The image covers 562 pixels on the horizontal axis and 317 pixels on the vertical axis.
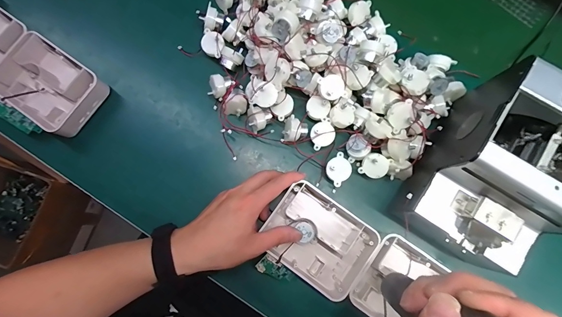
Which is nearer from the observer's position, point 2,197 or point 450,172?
point 450,172

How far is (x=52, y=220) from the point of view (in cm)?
90.0

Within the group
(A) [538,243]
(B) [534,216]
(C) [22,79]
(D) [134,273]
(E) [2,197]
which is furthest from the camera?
(E) [2,197]

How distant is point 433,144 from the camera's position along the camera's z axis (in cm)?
40.5

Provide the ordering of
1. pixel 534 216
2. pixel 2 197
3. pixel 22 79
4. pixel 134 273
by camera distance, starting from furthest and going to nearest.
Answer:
pixel 2 197 > pixel 22 79 > pixel 534 216 > pixel 134 273

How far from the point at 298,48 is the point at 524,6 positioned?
38.4 centimetres

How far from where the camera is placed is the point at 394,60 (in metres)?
0.430

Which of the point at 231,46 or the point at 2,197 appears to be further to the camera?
the point at 2,197

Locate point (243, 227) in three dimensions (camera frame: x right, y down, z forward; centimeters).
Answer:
(-4.1, 7.5, 33.2)

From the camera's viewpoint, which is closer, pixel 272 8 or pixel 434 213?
pixel 434 213

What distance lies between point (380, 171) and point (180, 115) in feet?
0.948

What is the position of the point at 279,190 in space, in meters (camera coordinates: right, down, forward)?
(-0.002, 0.038, 0.361)

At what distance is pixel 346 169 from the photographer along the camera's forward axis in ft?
1.327

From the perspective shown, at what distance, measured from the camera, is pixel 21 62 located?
16.06 inches

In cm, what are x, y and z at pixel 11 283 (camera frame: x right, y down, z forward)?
(-28.2, 13.0, 30.5)

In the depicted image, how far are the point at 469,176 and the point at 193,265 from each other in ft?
1.023

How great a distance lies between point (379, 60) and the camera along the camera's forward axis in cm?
41.6

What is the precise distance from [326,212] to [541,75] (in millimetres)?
266

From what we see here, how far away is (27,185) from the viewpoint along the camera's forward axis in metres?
0.983

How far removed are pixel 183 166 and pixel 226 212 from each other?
156 mm

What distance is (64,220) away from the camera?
0.943m

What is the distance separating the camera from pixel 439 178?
0.348 meters

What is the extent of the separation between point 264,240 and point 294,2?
0.319 meters
